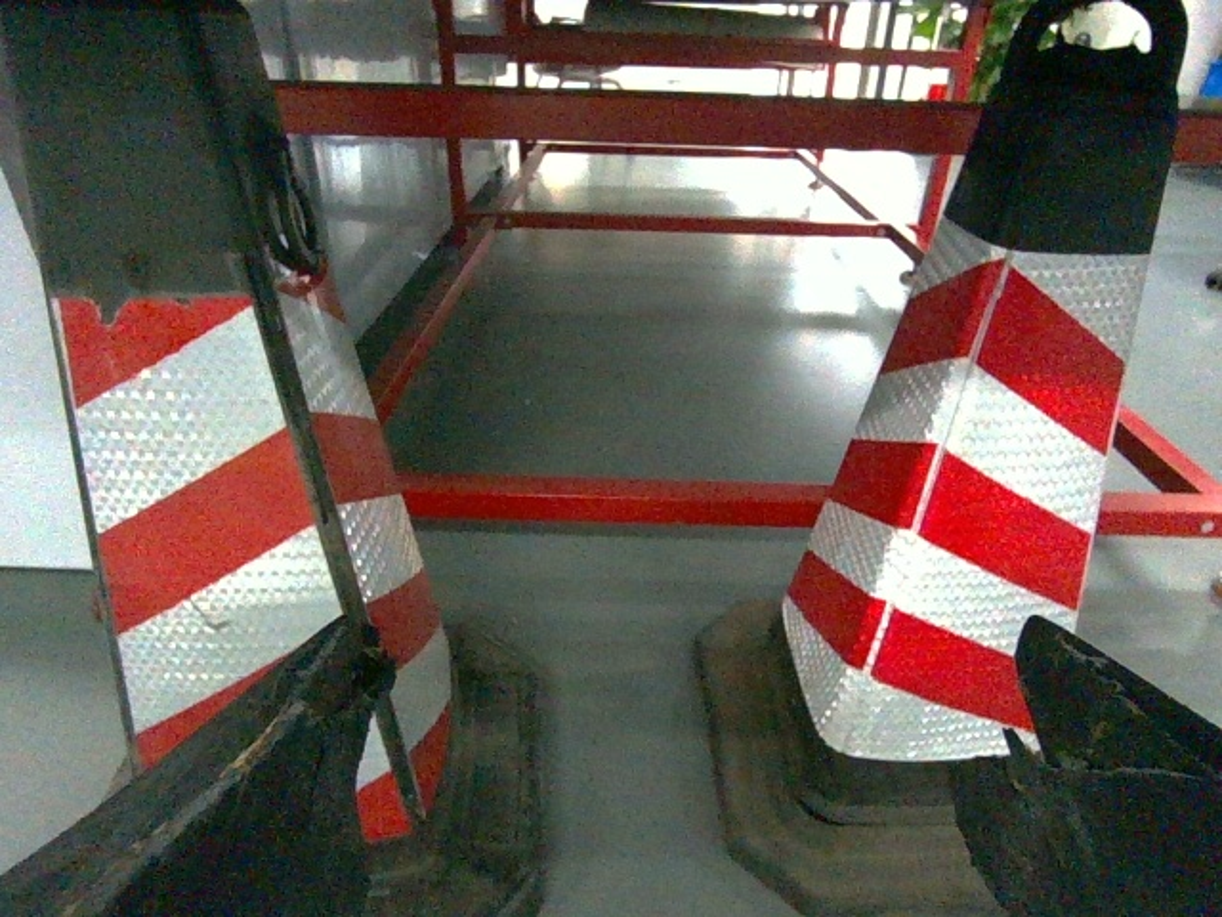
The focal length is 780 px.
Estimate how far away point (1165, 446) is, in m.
1.09
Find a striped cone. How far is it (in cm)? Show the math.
Pixel: (951, 533)
Opposite edges: (895, 331), (1113, 419)
Span in the image = sqrt((1113 - 895)^2 + (419 - 331)^2) = 235 px
True span ≈ 16.2 cm
Distance = focal length * true span / span in the image = 780 * 16.2 / 235 = 53.8 cm
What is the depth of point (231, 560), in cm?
45.0
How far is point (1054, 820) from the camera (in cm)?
9.1
